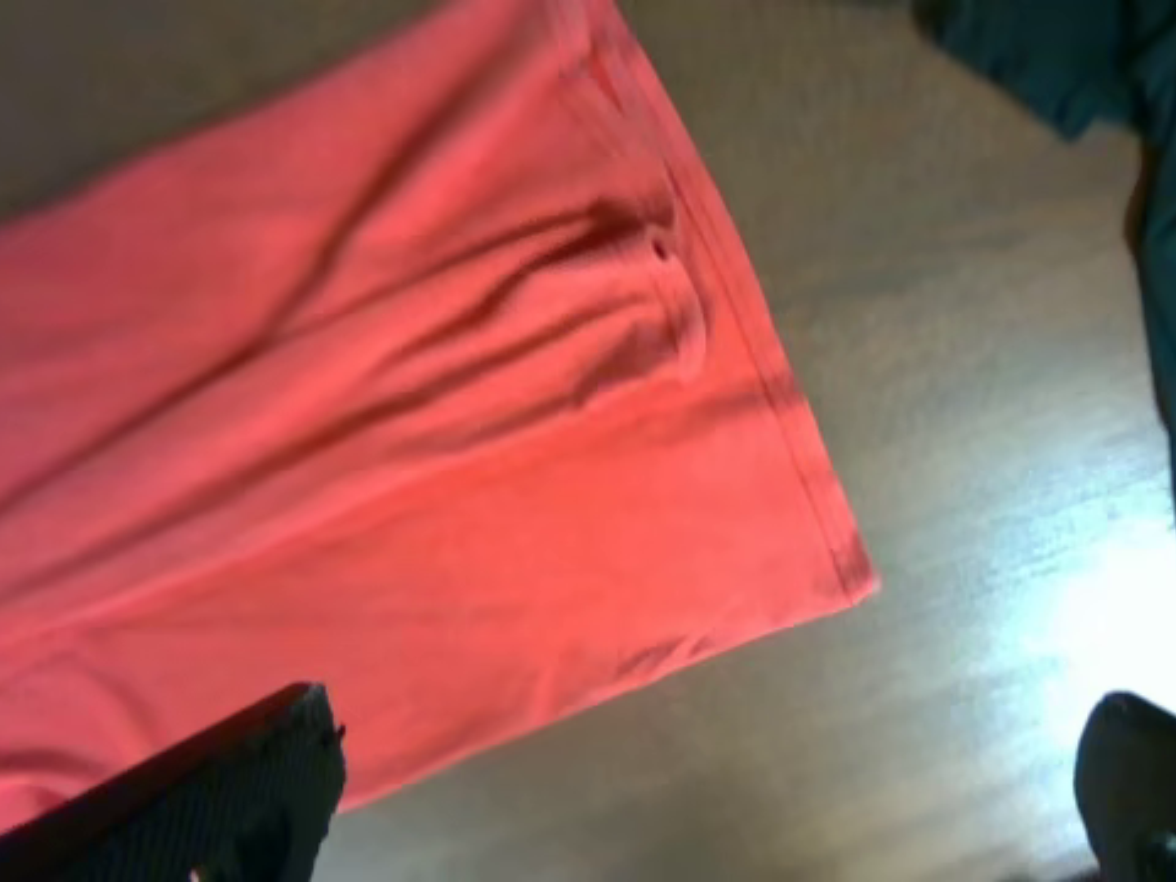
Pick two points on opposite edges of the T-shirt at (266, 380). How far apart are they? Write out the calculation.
Physical size ≈ 30.0 cm
Endpoints: (171, 146), (426, 772)
Size in the image = sqrt((426 - 171)^2 + (772 - 146)^2) = 676 px
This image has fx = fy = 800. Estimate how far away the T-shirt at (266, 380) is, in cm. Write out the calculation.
Distance from the camera = focal length * physical size / size in the image = 800 * 30.0 / 676 = 35.5 cm
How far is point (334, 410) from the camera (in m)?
0.348
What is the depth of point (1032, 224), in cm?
34.4
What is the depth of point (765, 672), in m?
0.375
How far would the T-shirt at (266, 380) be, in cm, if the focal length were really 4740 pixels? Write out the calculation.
Distance from the camera = focal length * physical size / size in the image = 4740 * 30.0 / 676 = 210.4 cm
